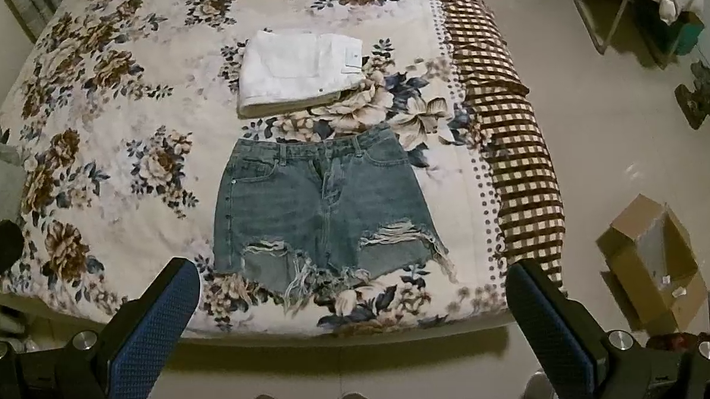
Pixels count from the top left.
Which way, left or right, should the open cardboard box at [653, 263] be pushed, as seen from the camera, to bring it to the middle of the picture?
left
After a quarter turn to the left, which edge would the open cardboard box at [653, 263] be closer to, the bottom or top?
top
